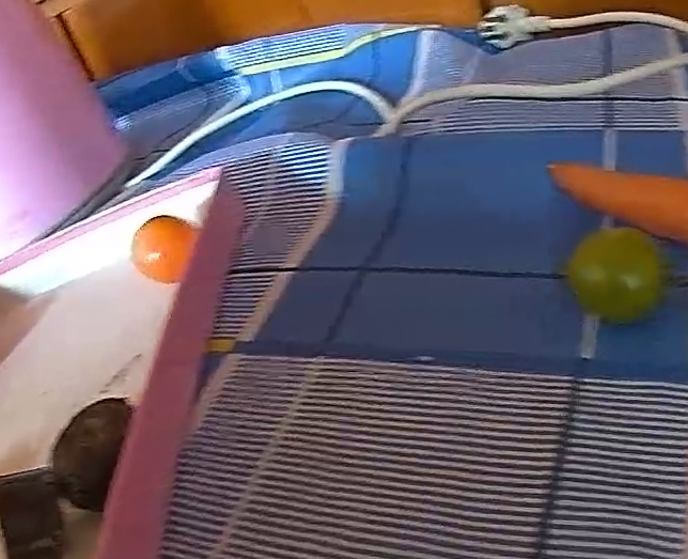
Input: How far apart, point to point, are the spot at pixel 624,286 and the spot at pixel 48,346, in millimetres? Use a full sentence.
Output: A straight line from the spot at pixel 624,286 to the spot at pixel 48,346 would be 273 mm long.
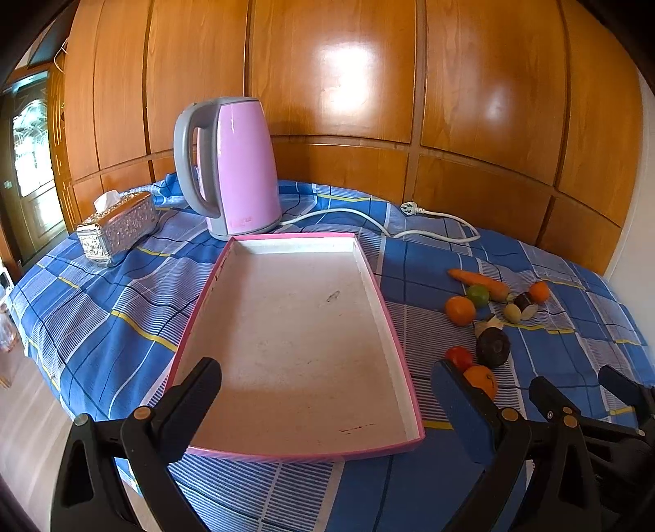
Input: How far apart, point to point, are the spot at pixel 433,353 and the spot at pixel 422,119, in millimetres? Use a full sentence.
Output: A straight line from the spot at pixel 433,353 to the spot at pixel 422,119 would be 469 mm long.
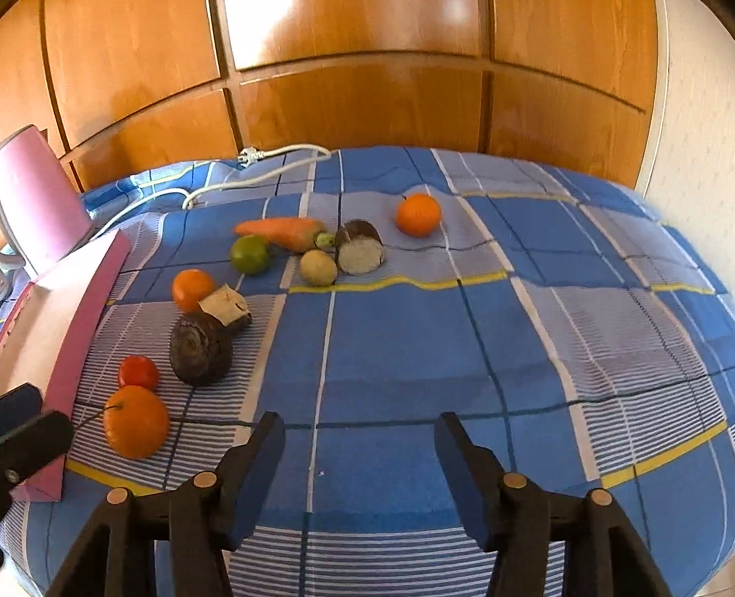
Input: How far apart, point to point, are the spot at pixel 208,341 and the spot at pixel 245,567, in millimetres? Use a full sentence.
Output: A straight line from the spot at pixel 208,341 to the spot at pixel 245,567 would be 118 mm long.
